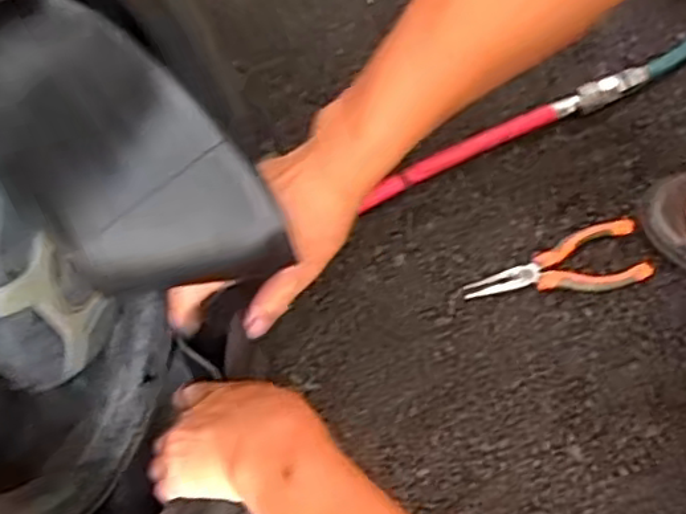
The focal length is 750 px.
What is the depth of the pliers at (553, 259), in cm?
66.0
